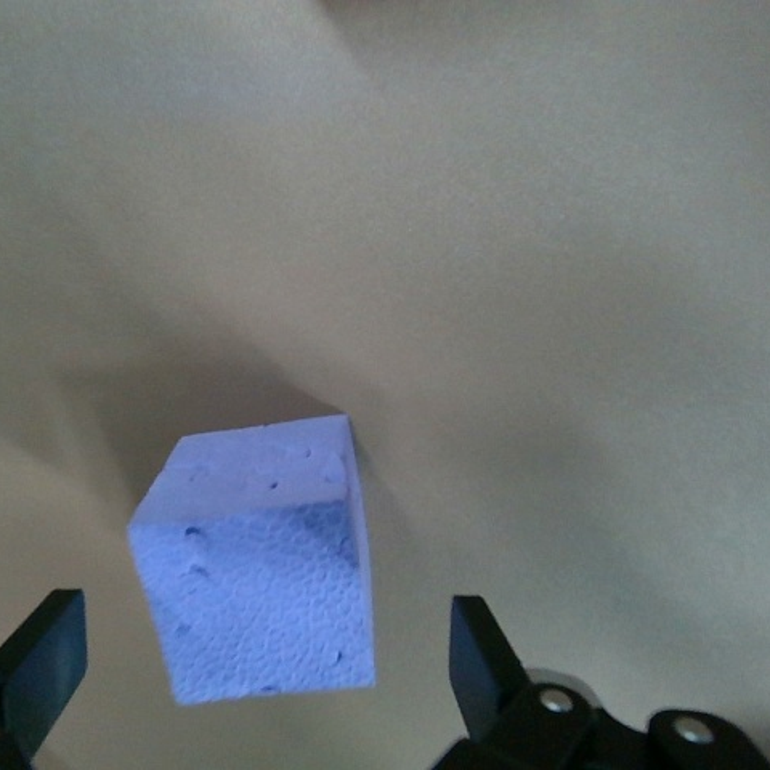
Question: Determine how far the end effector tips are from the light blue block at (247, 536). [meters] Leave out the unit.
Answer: 0.028

